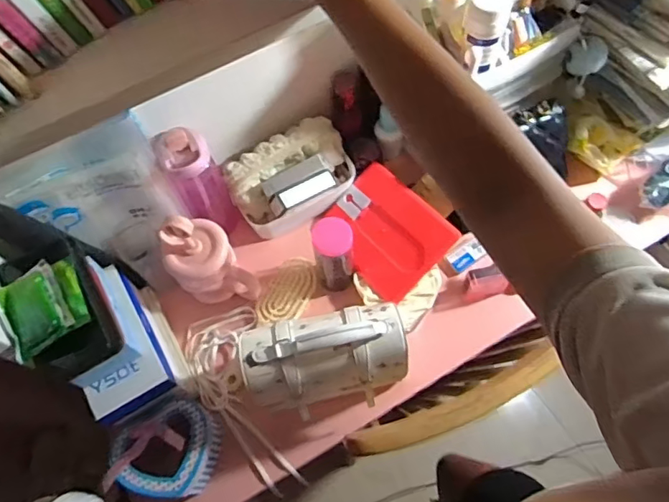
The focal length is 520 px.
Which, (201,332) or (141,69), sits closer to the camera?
(141,69)

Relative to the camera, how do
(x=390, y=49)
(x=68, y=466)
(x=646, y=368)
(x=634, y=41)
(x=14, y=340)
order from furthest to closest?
(x=68, y=466)
(x=634, y=41)
(x=14, y=340)
(x=390, y=49)
(x=646, y=368)

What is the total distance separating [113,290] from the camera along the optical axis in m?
0.663

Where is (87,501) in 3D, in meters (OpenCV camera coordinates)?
(-0.280, 0.285, 0.585)

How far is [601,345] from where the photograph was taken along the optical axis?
252 mm

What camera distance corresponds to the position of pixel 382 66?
13.94 inches

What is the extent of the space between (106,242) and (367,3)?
54.6cm

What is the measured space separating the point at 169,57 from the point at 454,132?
0.249m

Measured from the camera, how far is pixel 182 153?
2.198ft

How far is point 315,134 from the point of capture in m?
0.806

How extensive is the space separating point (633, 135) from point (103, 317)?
2.739 feet

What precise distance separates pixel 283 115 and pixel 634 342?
25.38 inches

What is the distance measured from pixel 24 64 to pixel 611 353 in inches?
16.27

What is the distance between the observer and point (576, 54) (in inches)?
29.92

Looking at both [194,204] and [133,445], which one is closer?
[133,445]

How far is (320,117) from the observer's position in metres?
0.819

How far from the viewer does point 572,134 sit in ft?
2.689

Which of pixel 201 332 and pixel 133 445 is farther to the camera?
pixel 201 332

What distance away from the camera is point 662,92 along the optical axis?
0.724 metres

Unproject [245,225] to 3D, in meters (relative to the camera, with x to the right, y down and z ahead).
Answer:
(-0.145, -0.041, 0.835)

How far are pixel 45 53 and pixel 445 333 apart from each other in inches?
34.19

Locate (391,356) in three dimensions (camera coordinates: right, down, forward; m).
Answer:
(0.066, 0.123, 0.599)

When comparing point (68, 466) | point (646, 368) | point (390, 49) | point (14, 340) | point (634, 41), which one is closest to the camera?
point (646, 368)
